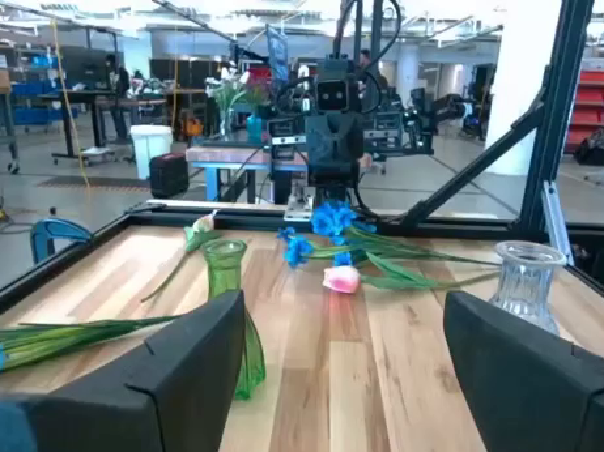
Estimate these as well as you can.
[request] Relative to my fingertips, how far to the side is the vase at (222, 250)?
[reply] Left: 83 millimeters.
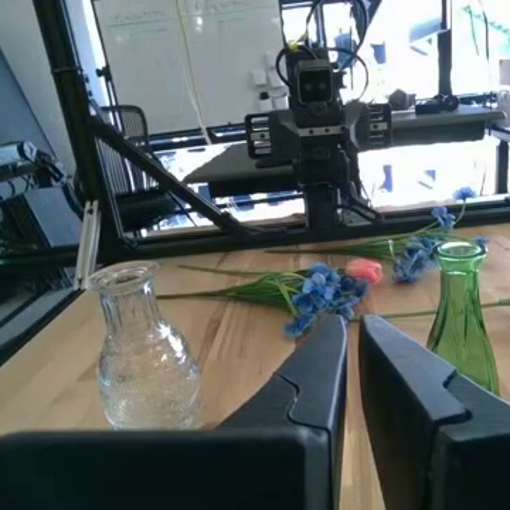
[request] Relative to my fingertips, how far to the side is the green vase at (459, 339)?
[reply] Right: 87 millimeters.
